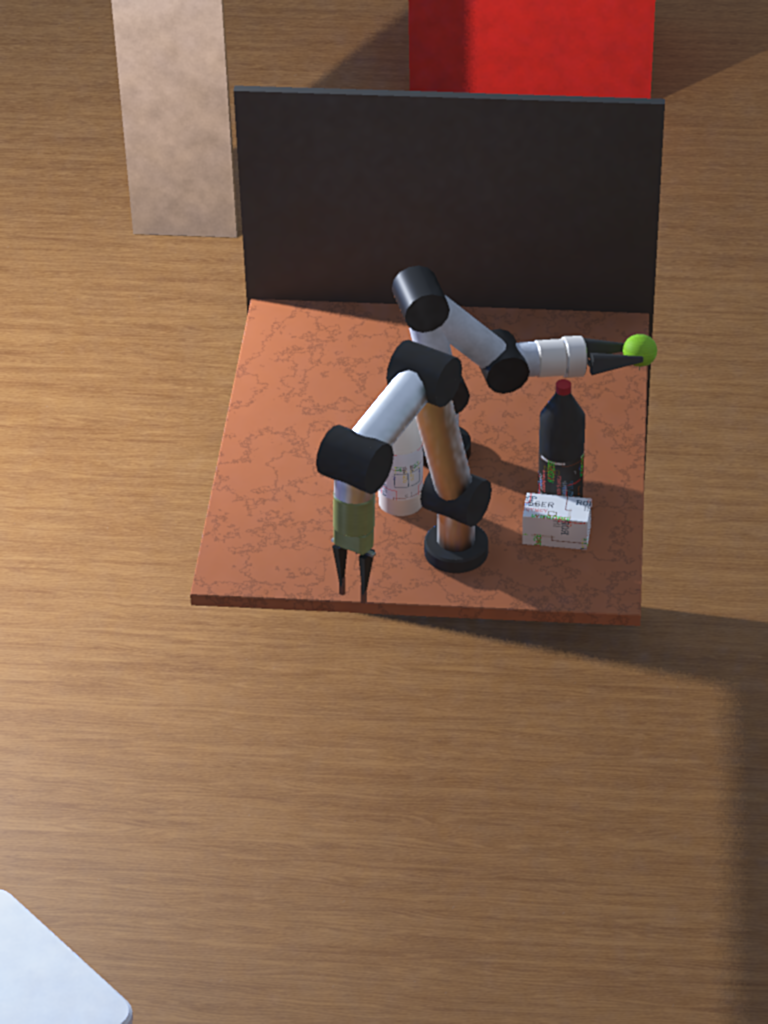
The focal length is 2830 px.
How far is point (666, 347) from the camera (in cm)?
735.8
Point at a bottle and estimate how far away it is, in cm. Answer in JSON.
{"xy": [561, 444], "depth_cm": 538.8}
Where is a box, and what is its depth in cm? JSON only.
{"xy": [556, 521], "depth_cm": 542.1}
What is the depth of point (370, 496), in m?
4.971
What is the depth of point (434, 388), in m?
4.996
